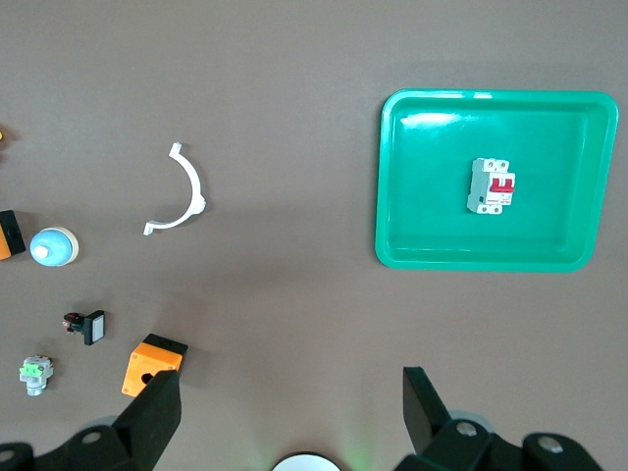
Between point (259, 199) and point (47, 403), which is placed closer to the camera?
point (259, 199)

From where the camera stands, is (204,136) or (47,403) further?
(47,403)

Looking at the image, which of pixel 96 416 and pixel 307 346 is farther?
pixel 96 416

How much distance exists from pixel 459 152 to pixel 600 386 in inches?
18.89

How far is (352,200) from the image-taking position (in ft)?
1.93

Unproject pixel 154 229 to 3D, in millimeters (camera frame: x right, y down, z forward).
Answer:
(-260, -13, 607)

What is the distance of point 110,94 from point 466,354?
2.309ft

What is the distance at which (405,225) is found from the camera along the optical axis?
23.47 inches

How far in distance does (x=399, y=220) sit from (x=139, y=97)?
43.6 cm

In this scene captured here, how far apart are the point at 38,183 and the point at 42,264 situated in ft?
0.45

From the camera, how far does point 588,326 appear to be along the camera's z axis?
2.053 ft

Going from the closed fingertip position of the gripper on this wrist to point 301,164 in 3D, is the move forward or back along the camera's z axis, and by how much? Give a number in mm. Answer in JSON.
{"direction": "forward", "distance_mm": 416}

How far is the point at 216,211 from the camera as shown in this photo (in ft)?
1.97

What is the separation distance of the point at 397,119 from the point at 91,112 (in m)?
0.46

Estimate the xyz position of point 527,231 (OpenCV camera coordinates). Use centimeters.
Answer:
(33.1, -0.9, 59.2)

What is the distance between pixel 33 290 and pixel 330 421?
1.842 ft

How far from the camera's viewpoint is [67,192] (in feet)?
1.97

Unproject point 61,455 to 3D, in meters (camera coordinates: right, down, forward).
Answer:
(-0.067, 0.058, 0.100)

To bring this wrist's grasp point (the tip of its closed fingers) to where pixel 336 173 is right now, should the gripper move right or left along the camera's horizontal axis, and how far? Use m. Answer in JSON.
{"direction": "right", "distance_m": 0.041}

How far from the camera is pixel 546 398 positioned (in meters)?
0.66

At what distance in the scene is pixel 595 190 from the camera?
55.0 cm

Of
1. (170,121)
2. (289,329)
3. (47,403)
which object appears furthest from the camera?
(47,403)

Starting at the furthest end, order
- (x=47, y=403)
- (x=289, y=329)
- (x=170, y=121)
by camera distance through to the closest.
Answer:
(x=47, y=403) > (x=289, y=329) > (x=170, y=121)

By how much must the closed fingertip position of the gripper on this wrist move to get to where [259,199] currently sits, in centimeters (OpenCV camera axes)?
(-7.8, -11.8, 43.0)

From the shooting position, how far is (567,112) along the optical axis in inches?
21.70

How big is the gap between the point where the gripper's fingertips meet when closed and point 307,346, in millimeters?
502

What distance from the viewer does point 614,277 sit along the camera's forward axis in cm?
60.5
